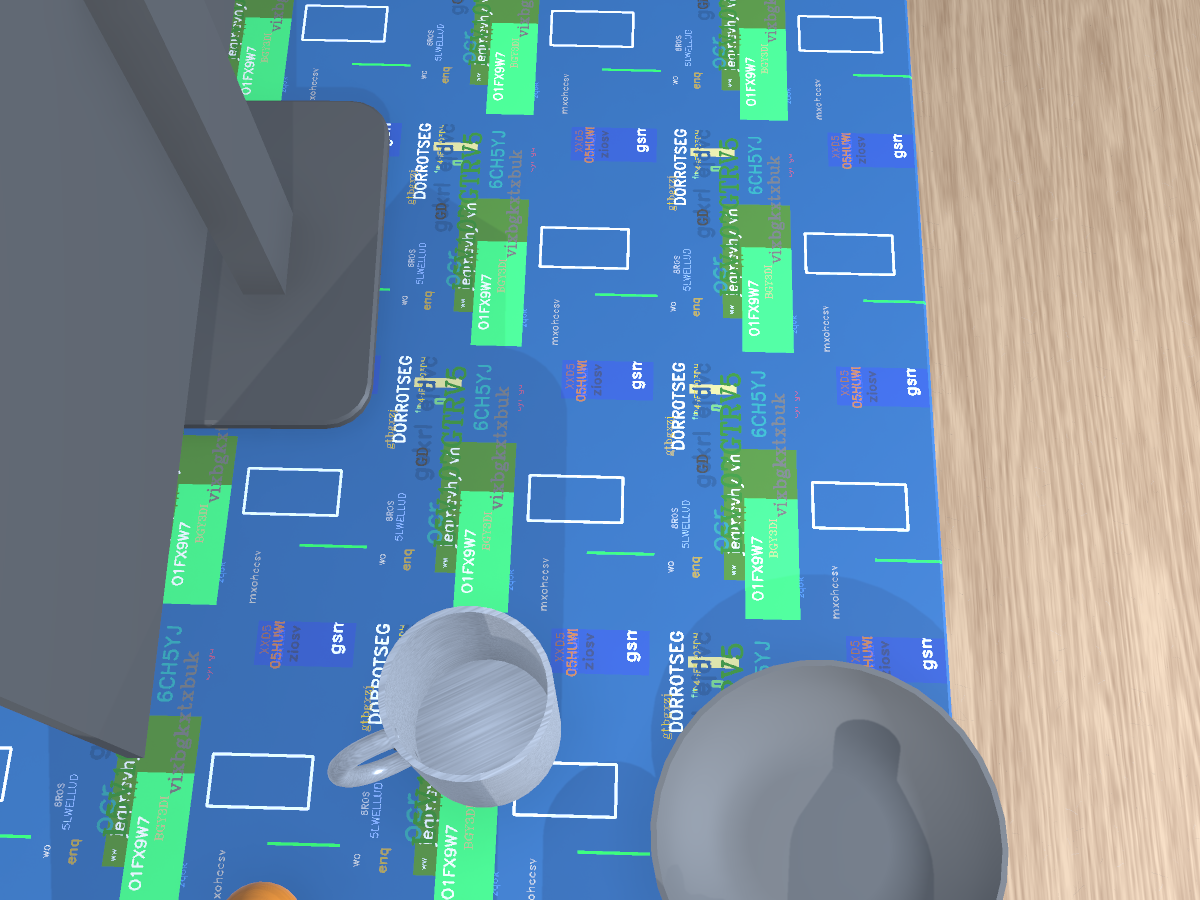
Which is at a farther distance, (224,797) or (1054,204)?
(1054,204)

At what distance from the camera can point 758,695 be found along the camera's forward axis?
70.7cm

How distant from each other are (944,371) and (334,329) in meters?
0.954

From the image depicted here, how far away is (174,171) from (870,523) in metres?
0.418

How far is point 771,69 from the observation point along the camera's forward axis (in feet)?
2.863

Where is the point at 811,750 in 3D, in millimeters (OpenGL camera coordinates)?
(112, -159, -718)

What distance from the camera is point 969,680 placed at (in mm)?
1447

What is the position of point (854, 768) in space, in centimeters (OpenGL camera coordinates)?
(13.4, -16.8, -71.5)

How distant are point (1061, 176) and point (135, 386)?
1335 millimetres

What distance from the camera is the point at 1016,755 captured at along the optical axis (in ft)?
4.657

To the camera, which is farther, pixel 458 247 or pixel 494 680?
pixel 458 247

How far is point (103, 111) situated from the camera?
584 mm

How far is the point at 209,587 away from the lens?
2.472ft

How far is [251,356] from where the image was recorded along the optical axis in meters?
0.791

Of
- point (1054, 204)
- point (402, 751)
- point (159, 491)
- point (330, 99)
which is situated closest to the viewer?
point (402, 751)

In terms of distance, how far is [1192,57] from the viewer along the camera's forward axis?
172.4cm

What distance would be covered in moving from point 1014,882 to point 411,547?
2.938 feet
